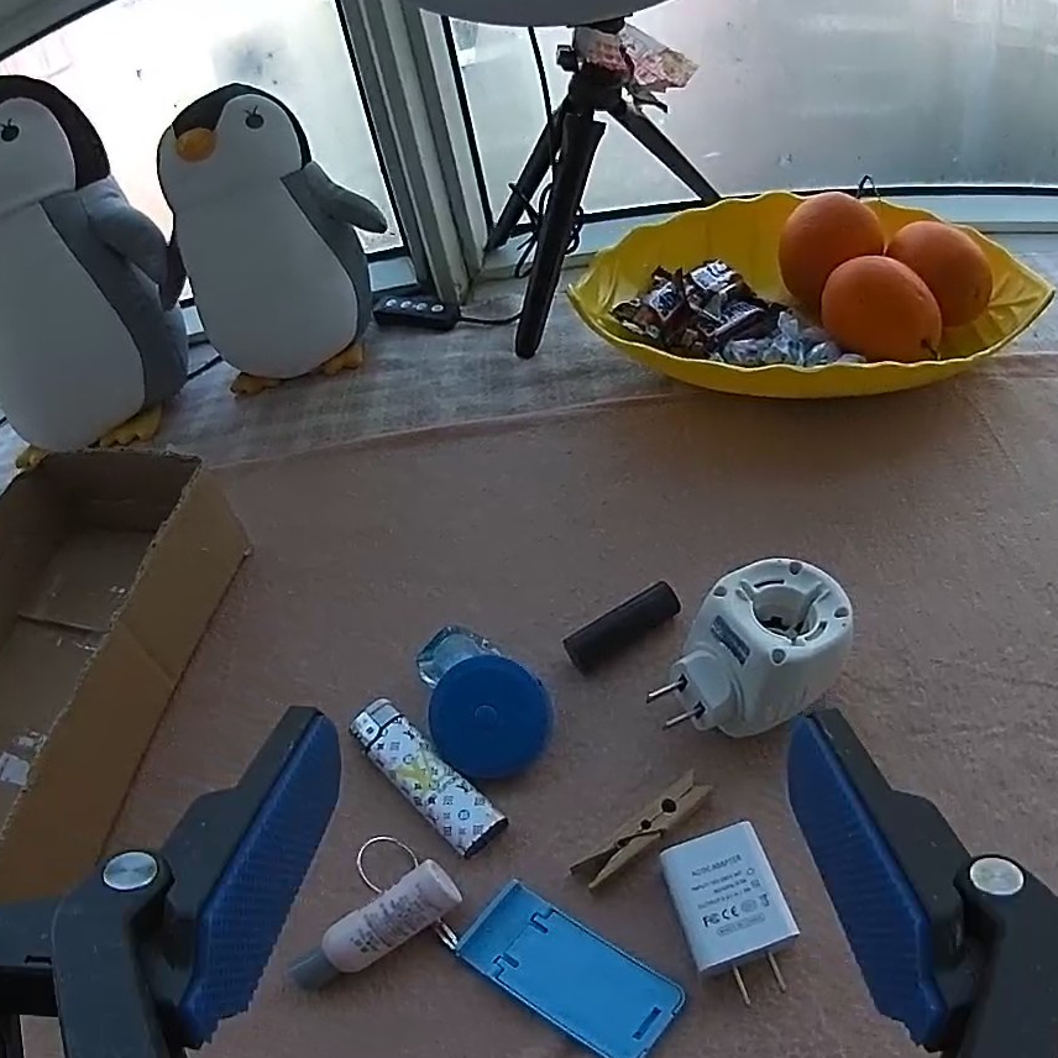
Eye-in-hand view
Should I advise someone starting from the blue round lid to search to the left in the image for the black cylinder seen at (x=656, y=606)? No.
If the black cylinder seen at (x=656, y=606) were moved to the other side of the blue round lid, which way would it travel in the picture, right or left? Left.
